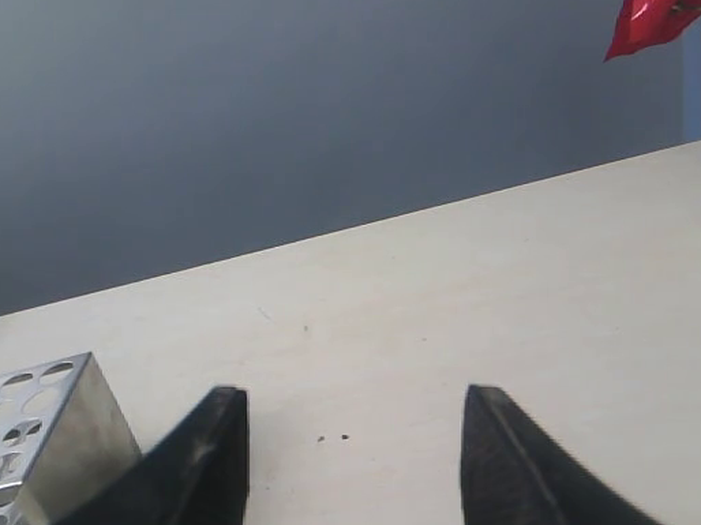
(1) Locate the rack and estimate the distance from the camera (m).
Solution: (7, 432), 0.37 metres
